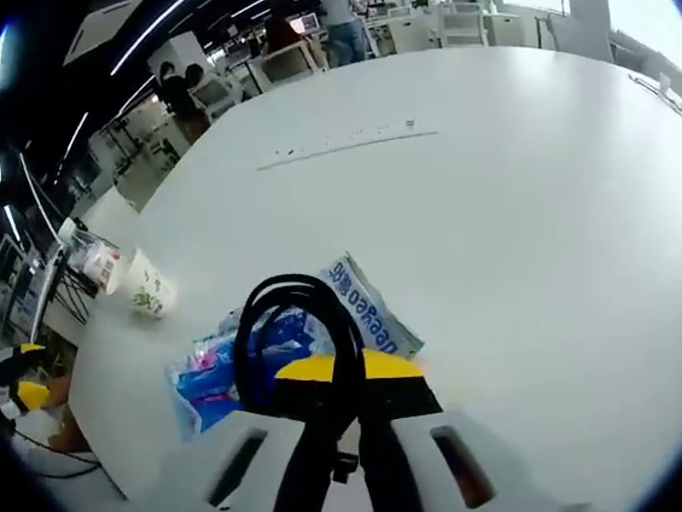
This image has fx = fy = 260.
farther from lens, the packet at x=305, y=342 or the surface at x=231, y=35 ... The surface at x=231, y=35.
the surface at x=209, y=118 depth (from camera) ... 232 centimeters.
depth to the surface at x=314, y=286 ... 16 centimeters.
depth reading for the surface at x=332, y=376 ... 9 centimeters.
